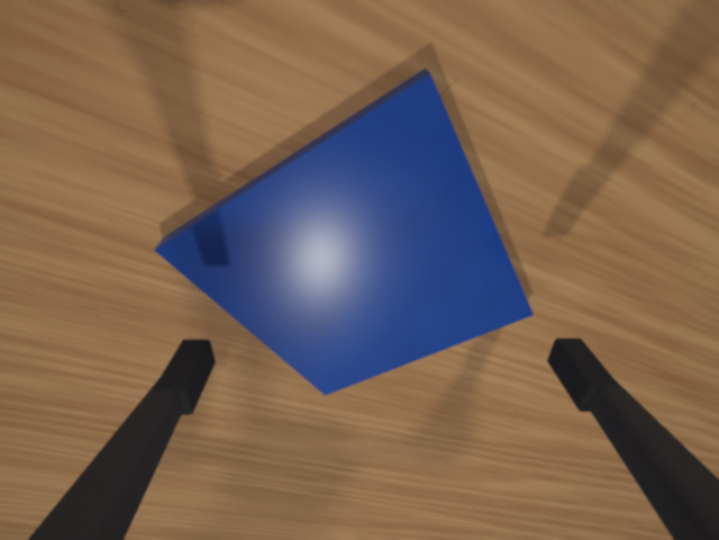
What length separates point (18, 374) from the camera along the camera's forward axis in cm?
16.9

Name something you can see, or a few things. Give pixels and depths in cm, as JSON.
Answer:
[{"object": "tile", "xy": [358, 246], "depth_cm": 12.2}]

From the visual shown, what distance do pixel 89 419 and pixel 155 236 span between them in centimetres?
13.6

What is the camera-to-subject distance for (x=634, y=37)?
93 mm

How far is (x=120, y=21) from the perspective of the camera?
0.088m

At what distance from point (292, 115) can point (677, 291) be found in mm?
166

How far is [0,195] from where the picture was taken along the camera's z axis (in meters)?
0.115

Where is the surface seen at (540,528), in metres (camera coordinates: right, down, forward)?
(0.161, 0.228, 0.321)

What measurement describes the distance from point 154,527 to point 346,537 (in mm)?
159

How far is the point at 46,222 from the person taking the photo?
0.121 m

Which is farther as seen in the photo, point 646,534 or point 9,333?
point 646,534

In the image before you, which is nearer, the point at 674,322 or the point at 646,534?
the point at 674,322

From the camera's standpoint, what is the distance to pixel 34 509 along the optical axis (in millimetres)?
264

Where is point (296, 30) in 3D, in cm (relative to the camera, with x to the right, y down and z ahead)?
(-1.6, -6.0, 9.0)

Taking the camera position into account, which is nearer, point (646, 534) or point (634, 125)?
point (634, 125)

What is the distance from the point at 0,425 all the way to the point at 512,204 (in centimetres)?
27.7

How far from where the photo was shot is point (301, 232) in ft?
0.385

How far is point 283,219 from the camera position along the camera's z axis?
0.375 feet
